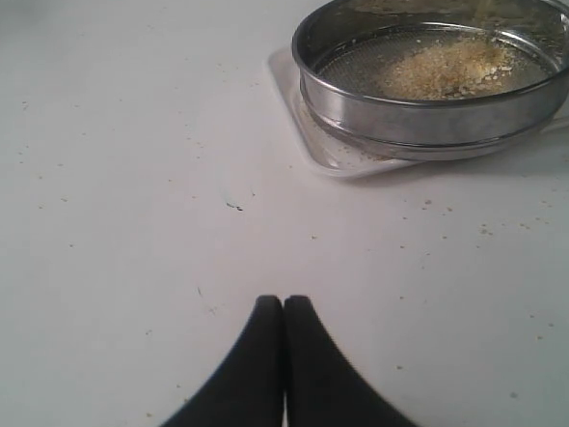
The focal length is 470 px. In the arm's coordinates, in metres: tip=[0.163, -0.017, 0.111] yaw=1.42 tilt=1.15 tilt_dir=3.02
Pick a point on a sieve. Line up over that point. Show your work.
Sieve: pixel (431, 113)
Going straight down, the gripper lands: below the picture
Offset right in the picture ≈ 0.089 m
Offset up in the picture ≈ 0.179 m
Picture right, in the arm's axes = (cos(yaw), sin(yaw)) = (cos(1.42), sin(1.42)) = (0.150, 0.989)
Picture up, in the arm's axes = (-sin(yaw), cos(yaw)) = (-0.989, 0.150)
Move = offset right * picture right + offset up * picture up = 0.089 * (0.150, 0.989) + 0.179 * (-0.989, 0.150) = (-0.164, 0.115) m
Target = tip + move = (0.163, -0.017) + (-0.164, 0.115) = (-0.001, 0.098) m
Length of the move = sqrt((-0.164)^2 + 0.115^2) = 0.200 m
Lined up to begin with (within 0.02 m)? 0.200 >= 0.02, so no
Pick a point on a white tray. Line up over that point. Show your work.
White tray: pixel (304, 137)
Going straight down, the gripper lands: below the picture
Offset right in the picture ≈ 0.014 m
Offset up in the picture ≈ 0.233 m
Picture right, in the arm's axes = (cos(yaw), sin(yaw)) = (cos(1.42), sin(1.42)) = (0.150, 0.989)
Picture up, in the arm's axes = (-sin(yaw), cos(yaw)) = (-0.989, 0.150)
Move = offset right * picture right + offset up * picture up = 0.014 * (0.150, 0.989) + 0.233 * (-0.989, 0.150) = (-0.228, 0.049) m
Target = tip + move = (0.163, -0.017) + (-0.228, 0.049) = (-0.065, 0.032) m
Length of the move = sqrt((-0.228)^2 + 0.049^2) = 0.233 m
Lined up to begin with (within 0.02 m)? 0.233 >= 0.02, so no
